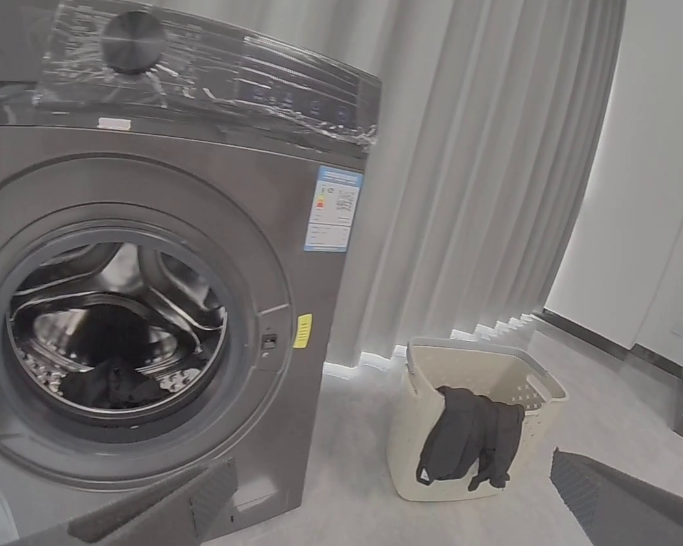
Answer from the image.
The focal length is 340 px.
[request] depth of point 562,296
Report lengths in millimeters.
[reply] Roughly 2186 mm.
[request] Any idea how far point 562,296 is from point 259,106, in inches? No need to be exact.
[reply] Roughly 101 in.
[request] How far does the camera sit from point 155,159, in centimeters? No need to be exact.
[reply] Roughly 31 cm.
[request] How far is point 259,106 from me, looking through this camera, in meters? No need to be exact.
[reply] Roughly 0.33 m.
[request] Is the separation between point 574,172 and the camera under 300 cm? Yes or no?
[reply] Yes.
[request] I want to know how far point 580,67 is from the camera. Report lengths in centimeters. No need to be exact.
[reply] Roughly 143 cm.
